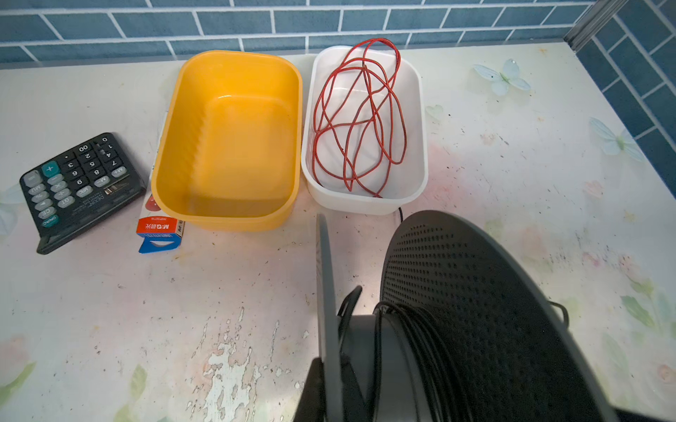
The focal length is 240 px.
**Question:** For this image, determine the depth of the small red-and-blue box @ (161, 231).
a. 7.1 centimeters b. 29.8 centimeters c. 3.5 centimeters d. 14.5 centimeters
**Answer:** b

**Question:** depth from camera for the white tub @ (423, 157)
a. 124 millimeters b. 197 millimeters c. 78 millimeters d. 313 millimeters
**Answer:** d

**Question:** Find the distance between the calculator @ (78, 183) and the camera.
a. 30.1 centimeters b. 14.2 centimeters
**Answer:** a

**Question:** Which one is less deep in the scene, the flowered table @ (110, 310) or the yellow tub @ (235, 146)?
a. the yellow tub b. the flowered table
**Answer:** b

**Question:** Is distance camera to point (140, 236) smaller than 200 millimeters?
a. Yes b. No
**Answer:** b

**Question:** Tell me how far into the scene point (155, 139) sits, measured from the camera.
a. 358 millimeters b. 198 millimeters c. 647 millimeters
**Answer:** a

